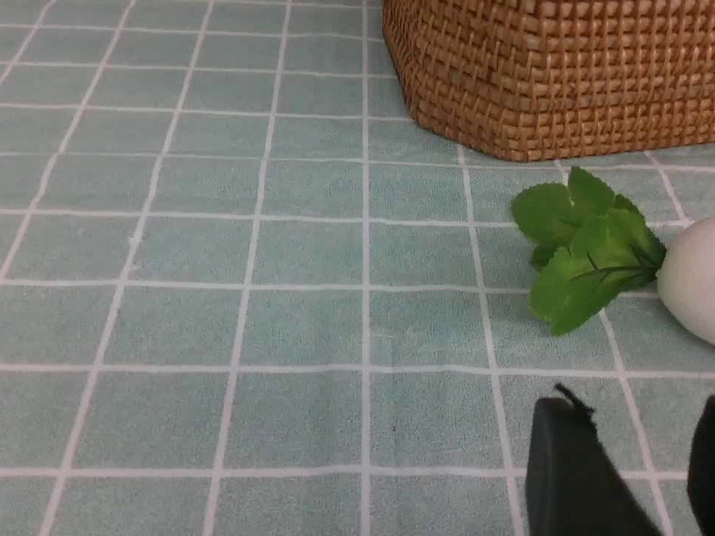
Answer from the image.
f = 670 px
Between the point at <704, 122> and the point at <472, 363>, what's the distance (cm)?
18.8
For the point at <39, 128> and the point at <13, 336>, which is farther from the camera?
point at <39, 128>
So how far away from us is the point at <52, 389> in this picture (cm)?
22.6
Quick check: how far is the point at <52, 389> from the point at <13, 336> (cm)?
2.9
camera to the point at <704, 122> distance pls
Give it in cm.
32.8
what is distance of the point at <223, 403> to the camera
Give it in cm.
22.5
